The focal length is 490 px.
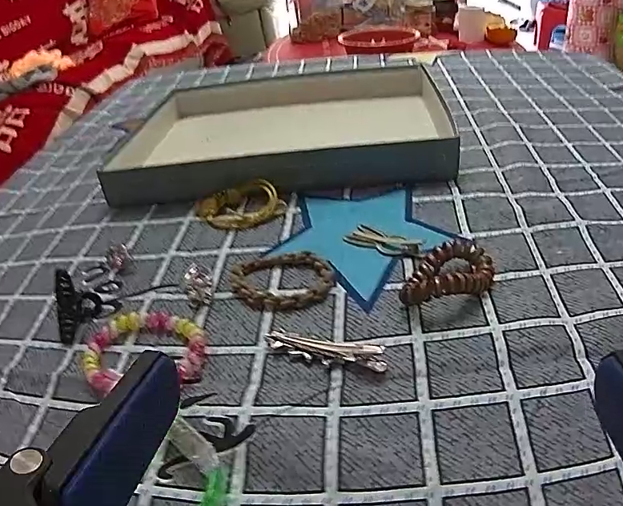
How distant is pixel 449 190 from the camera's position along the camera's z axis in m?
0.34

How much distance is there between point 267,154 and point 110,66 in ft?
4.79

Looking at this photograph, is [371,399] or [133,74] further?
[133,74]

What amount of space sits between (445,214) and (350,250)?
7.2 centimetres

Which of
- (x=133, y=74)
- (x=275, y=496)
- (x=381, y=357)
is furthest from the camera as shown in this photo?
(x=133, y=74)

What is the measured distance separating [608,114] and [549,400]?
1.249ft

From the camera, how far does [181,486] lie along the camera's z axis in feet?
0.61

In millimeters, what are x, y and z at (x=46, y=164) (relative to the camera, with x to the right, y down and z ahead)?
(-314, -96, 512)

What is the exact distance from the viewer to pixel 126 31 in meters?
1.94

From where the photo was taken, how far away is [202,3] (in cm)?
223.4

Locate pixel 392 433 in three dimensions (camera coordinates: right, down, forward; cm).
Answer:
(3.2, 7.7, 19.7)

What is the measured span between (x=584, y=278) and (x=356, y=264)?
0.14 metres

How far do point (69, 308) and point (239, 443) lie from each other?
0.14 metres

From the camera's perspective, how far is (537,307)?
238 millimetres

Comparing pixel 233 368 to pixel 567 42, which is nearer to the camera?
pixel 233 368

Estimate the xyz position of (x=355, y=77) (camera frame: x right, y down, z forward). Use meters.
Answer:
(0.046, -0.193, 0.517)

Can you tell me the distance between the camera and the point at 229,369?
240mm

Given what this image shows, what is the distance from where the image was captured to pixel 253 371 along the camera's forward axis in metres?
0.24

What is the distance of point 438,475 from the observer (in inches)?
6.89

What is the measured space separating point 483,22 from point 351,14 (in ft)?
1.44

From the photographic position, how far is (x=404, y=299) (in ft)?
0.85

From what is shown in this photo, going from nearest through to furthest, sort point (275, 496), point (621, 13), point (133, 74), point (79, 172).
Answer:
point (275, 496)
point (79, 172)
point (133, 74)
point (621, 13)

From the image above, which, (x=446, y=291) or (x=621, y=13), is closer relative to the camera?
(x=446, y=291)
